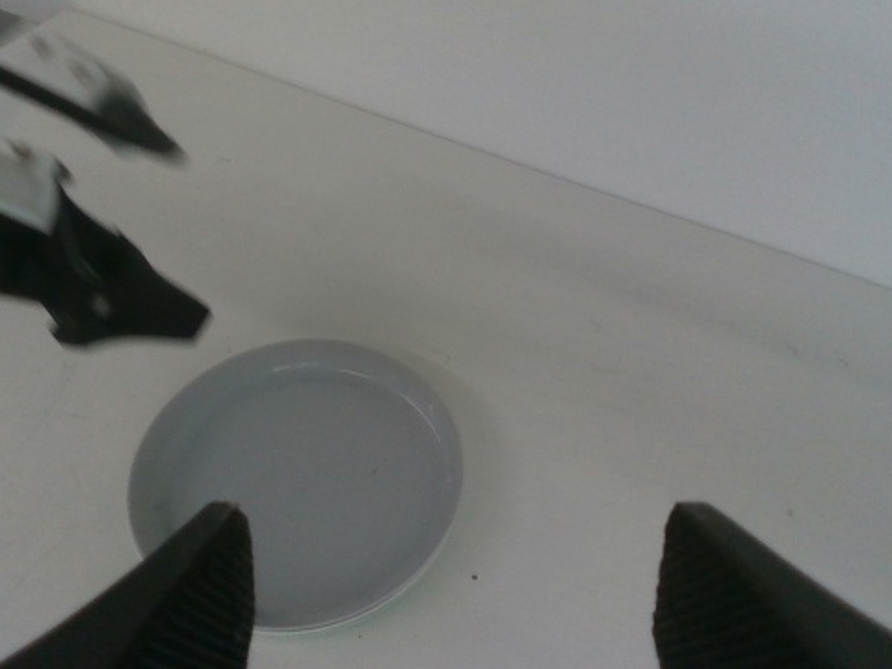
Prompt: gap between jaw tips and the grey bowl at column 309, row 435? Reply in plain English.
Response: Distance from the claw tips to the grey bowl is estimated at 40.9 centimetres.

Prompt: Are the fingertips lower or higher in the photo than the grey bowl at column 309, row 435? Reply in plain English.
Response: In the photo, the fingertips appear lower than the grey bowl at column 309, row 435.

